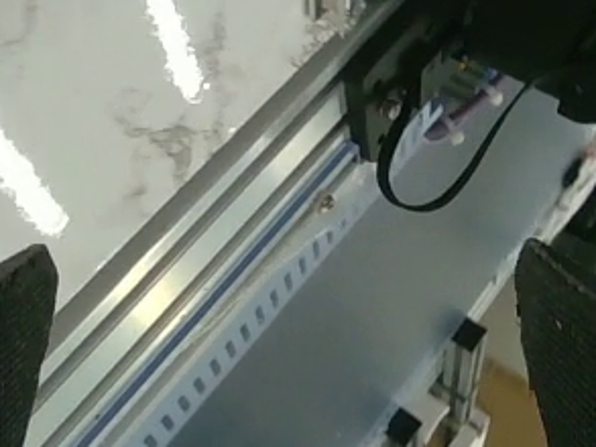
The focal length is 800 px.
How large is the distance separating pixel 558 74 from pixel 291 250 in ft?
0.482

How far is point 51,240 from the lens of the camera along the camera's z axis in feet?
0.798

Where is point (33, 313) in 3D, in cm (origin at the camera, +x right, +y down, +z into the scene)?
(-4.4, 1.5, 13.3)

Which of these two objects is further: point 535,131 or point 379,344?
point 535,131

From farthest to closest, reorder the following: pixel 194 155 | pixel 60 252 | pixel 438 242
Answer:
pixel 438 242 > pixel 194 155 > pixel 60 252

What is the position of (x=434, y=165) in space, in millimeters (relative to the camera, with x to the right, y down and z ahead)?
(83, -36, 489)

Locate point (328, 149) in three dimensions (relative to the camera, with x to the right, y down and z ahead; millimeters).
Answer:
(14, -34, 362)

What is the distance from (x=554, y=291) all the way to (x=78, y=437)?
0.789ft

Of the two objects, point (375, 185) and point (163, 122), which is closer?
point (163, 122)

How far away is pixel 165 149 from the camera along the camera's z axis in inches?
10.44

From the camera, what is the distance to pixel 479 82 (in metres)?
0.468

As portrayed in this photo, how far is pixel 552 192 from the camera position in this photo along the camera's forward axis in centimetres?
84.4

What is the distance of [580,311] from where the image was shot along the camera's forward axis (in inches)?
4.35

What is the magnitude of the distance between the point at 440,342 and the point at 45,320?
66.3 cm

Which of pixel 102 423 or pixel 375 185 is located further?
pixel 375 185

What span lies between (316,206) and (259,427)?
0.545ft

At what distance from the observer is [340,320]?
19.61 inches

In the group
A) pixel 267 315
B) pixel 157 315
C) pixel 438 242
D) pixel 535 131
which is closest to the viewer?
pixel 157 315

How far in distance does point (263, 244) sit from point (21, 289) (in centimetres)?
23.1

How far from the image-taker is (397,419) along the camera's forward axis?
767 mm

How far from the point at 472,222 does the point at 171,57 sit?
44.0cm

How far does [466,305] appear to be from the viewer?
785 mm

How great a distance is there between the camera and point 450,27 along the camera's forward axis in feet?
1.217
